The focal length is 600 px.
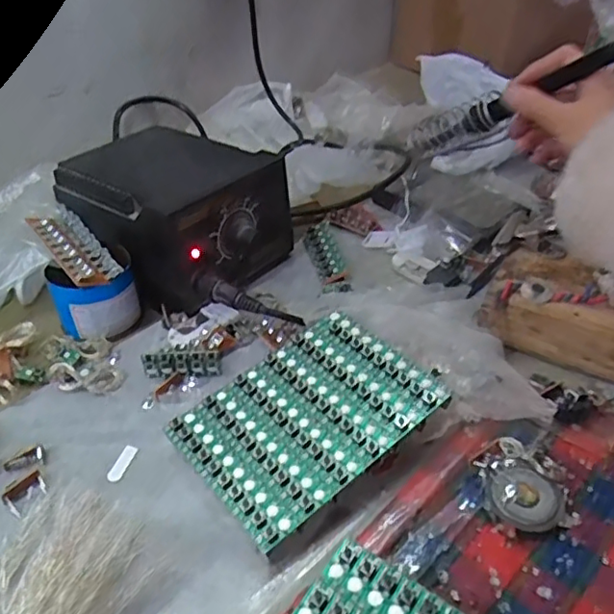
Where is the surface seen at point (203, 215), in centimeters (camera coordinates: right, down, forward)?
(-6.7, -6.0, 39.0)

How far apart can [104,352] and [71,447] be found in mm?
75

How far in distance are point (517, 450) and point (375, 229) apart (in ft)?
0.767

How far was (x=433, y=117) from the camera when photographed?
1.998 ft

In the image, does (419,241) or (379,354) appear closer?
(379,354)

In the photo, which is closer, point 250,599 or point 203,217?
point 250,599

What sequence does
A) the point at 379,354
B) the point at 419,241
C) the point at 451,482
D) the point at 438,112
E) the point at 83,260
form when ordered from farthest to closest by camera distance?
the point at 438,112 → the point at 419,241 → the point at 83,260 → the point at 379,354 → the point at 451,482

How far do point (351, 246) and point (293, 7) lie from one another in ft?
1.303

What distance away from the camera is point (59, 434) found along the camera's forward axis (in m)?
0.340

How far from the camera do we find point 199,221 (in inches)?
15.39

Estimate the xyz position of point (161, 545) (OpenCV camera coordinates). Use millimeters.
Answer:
(-70, 115, 289)

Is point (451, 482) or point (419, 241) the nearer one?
point (451, 482)

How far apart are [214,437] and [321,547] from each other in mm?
80

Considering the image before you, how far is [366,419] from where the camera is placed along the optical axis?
1.054 feet

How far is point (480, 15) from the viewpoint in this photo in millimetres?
685

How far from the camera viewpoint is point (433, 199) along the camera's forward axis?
1.674 ft

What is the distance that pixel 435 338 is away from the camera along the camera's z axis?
1.208 ft

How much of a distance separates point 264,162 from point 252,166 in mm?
11

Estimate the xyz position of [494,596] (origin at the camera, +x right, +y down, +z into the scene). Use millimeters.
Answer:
(86, 132, 275)

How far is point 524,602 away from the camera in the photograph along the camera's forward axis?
0.274 meters

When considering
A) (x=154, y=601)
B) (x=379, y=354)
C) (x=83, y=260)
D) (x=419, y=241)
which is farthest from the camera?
(x=419, y=241)

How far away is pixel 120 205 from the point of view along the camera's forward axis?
15.78 inches

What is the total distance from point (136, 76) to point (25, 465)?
1.322 ft
